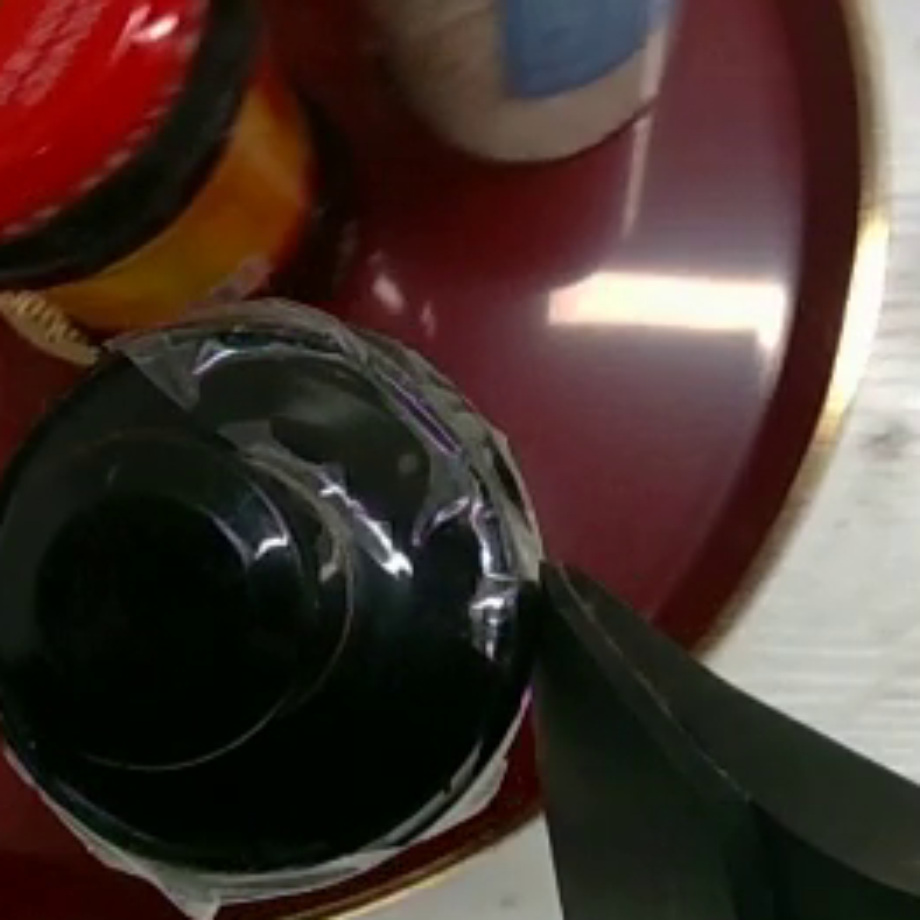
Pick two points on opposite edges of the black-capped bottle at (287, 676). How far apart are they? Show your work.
True size ~ 5.6 cm
Edges: (162, 331), (360, 876)
Apparent size = sqrt((360 - 162)**2 + (876 - 331)**2) = 580 px
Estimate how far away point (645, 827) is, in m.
0.099
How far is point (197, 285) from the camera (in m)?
0.225
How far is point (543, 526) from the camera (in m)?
0.274
